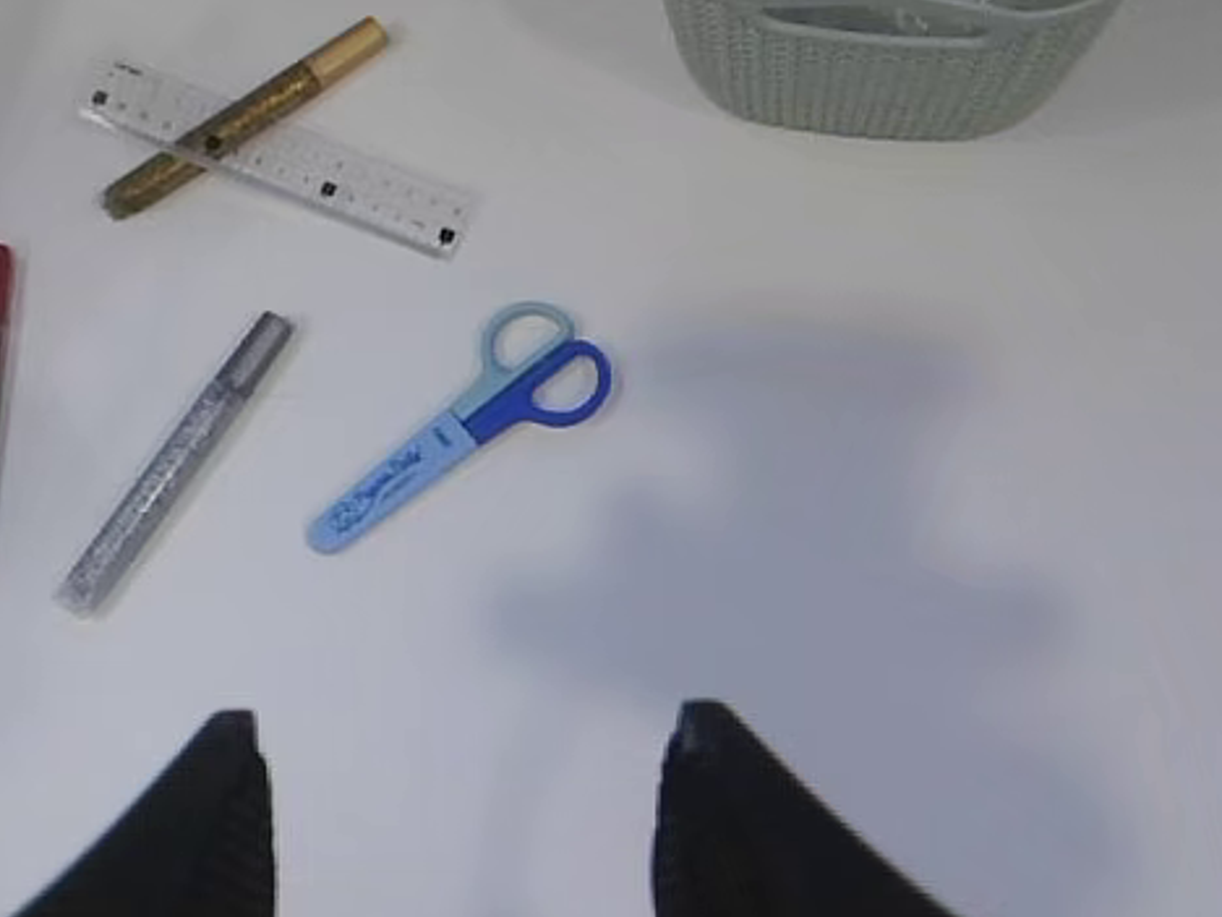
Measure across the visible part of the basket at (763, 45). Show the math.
True size ≈ 13.1 cm
Opposite edges: (669, 18), (1108, 18)
Size in pixels = 1108 - 669 = 439 px
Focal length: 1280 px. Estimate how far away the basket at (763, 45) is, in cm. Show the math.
Distance = focal length × true size / size in pixels = 1280 × 13.1 / 439 = 38.2 cm
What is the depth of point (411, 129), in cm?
50.0
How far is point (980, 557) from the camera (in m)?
0.415
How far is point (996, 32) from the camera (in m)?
0.379
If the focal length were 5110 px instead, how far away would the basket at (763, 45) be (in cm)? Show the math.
Distance = focal length × true size / size in pixels = 5110 × 13.1 / 439 = 152.5 cm
